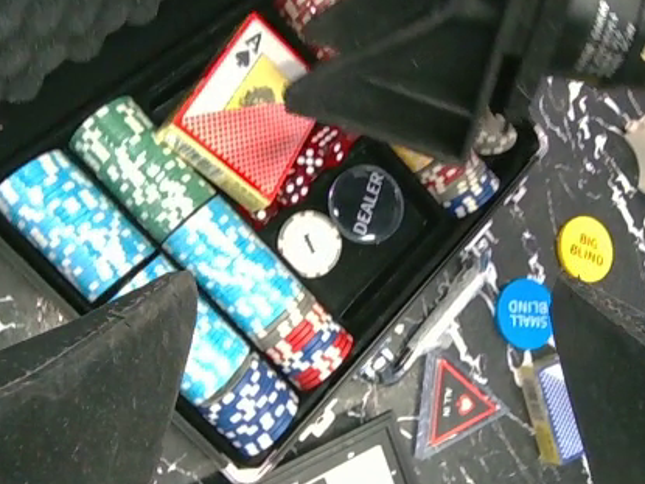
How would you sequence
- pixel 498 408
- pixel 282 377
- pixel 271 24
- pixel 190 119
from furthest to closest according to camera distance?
pixel 498 408, pixel 271 24, pixel 282 377, pixel 190 119

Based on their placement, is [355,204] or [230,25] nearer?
[230,25]

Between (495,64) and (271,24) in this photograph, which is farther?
(271,24)

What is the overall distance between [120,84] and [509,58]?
0.20 m

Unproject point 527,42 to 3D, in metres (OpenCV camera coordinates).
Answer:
(0.078, -0.075, 0.221)

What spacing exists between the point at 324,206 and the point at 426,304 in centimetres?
9.6

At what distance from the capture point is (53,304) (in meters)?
0.30

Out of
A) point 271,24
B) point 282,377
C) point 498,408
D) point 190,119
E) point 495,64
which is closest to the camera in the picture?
point 495,64

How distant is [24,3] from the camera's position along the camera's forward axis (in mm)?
244

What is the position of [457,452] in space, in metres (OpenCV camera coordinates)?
(0.088, 0.136, 0.394)

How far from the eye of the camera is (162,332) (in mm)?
132

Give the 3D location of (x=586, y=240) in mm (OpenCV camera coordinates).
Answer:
(202, -1, 449)

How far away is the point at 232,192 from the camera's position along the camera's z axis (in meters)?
0.33

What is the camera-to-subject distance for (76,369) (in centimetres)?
9.6

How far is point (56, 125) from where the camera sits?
30.9 centimetres

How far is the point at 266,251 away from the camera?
0.33 metres

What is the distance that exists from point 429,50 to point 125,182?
16.8cm

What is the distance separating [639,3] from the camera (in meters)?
0.22

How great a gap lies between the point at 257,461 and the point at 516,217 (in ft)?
0.82

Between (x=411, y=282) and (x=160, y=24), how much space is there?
0.20 meters

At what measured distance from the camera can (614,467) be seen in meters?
0.11

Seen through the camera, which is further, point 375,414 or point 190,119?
point 375,414
